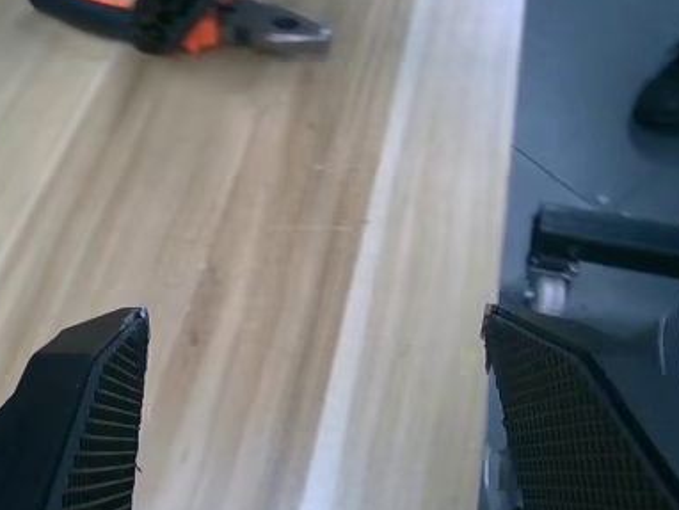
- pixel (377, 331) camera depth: 24.4 cm
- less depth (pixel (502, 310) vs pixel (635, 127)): pixel (502, 310)
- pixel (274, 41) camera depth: 31.0 cm
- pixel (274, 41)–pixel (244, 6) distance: 2.4 cm
